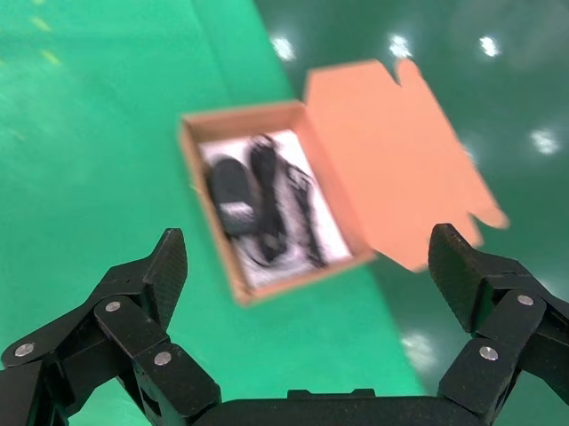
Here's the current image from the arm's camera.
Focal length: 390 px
For this image, is the point at (124, 346) less than 6 inches away from the camera?
A. Yes
B. No
A

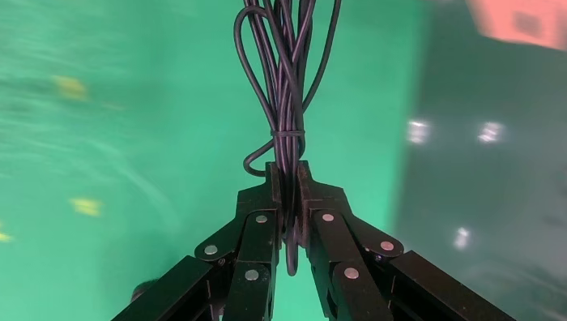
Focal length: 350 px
For this image, is the point at (49, 65) less than 3.5 inches away from the camera?
A. No
B. Yes
A

